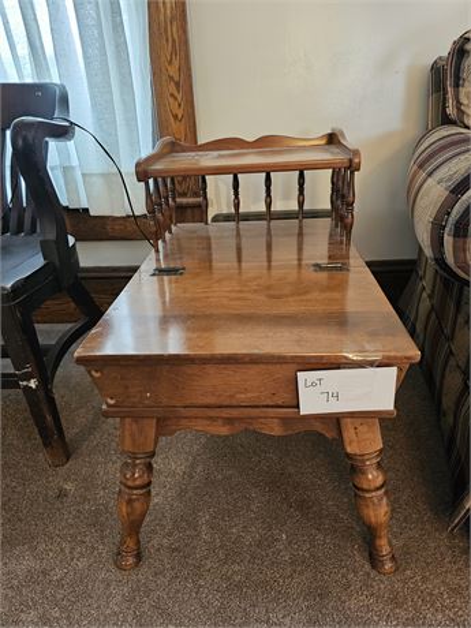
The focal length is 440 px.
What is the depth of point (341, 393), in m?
0.544
